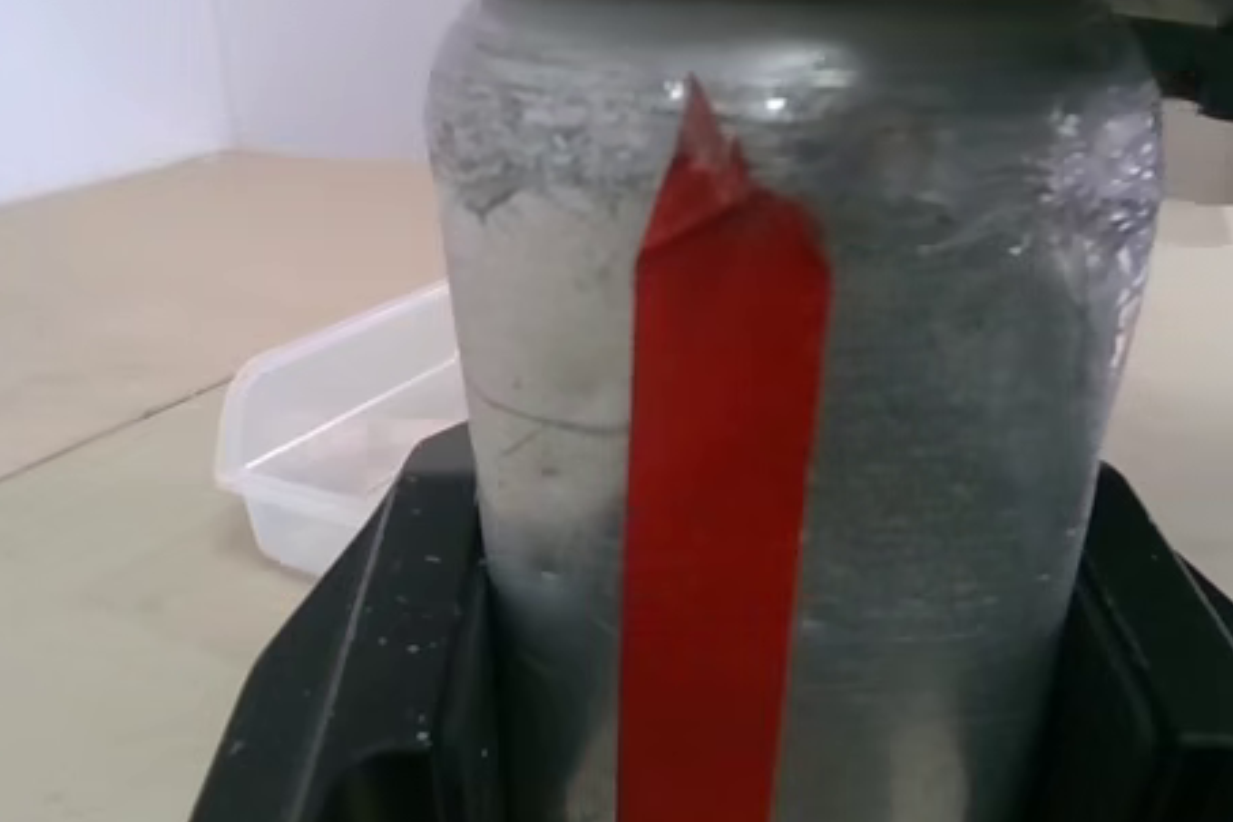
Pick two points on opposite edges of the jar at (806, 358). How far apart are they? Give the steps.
Actual size ≈ 3.8 cm
Opposite edges: (469, 389), (1125, 329)
Size in pixels = √((1125 - 469)² + (389 - 329)²) = 659 px
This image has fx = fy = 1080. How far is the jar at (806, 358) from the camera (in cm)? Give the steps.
Distance from the camera = focal length × actual size / size in pixels = 1080 × 3.8 / 659 = 6.2 cm
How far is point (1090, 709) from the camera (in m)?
0.064
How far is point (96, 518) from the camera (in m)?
0.275
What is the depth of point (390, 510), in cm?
7.4
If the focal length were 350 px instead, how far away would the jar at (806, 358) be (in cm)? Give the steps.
Distance from the camera = focal length × actual size / size in pixels = 350 × 3.8 / 659 = 2.0 cm
